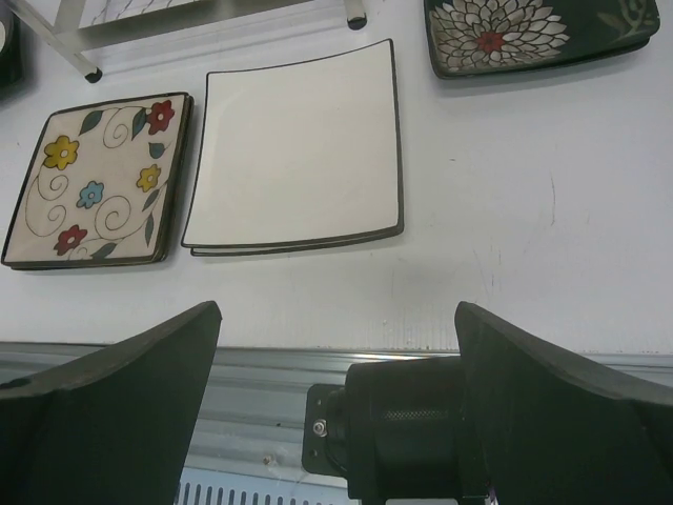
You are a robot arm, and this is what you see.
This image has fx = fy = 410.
How far must the jaws travel forward to reach the level of the white plate at pixel <298, 145>? Round it. 29 cm
need to line the fingers up with the white plate at pixel <298, 145>, which way, left or right? left
